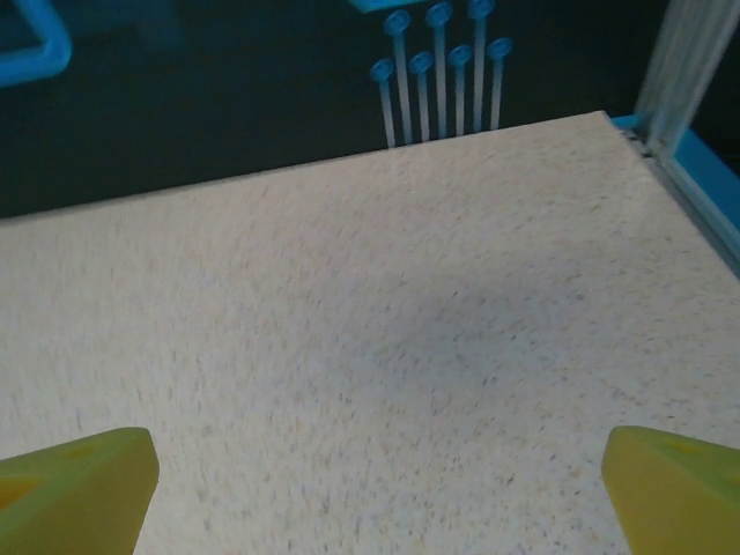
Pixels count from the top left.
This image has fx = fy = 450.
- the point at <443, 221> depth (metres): 0.408
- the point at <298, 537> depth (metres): 0.265
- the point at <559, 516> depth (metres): 0.252
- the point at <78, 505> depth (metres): 0.071
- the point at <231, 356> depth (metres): 0.351
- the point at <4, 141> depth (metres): 0.441
